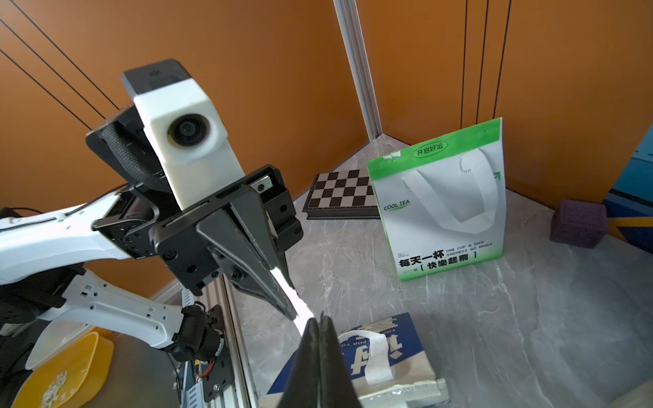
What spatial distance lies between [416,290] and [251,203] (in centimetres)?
44.4

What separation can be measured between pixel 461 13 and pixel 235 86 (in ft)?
1.720

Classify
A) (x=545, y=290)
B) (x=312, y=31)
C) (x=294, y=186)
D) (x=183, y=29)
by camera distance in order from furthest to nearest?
(x=294, y=186) → (x=312, y=31) → (x=183, y=29) → (x=545, y=290)

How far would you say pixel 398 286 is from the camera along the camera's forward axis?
496mm

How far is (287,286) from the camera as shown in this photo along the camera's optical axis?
0.123 m

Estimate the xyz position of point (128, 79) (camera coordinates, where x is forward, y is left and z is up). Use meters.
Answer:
(0.111, 0.093, 0.055)

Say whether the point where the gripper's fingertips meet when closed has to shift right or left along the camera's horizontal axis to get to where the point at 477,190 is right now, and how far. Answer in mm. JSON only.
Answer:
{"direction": "right", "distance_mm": 248}

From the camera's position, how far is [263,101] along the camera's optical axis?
661 millimetres

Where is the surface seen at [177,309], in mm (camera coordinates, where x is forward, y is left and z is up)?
(493, 306, -222)

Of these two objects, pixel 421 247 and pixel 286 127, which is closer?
pixel 421 247

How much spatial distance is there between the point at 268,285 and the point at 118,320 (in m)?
0.449

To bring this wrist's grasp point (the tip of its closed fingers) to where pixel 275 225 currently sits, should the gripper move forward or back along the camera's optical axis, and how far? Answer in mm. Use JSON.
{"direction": "forward", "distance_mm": 104}

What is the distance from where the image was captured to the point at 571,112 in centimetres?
37.7

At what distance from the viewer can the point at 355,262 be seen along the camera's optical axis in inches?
22.44

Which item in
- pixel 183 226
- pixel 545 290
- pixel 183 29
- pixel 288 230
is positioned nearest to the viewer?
pixel 183 226

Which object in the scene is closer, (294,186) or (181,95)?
(181,95)

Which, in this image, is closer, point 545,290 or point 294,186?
point 545,290

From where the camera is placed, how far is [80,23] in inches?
17.32

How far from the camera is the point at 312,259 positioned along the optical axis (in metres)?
0.625

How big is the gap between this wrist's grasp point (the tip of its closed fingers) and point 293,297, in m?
0.029

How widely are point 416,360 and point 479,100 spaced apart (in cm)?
50.8

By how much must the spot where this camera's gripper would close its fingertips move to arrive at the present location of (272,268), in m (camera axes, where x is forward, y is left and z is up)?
(0.033, 0.027, 0.014)

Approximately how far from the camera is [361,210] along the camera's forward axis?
62.5 cm

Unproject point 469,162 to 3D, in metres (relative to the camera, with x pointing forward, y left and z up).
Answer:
(0.345, -0.227, 0.051)

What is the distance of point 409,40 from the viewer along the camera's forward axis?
1.826 ft

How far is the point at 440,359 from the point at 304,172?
24.56 inches

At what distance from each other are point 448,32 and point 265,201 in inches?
20.56
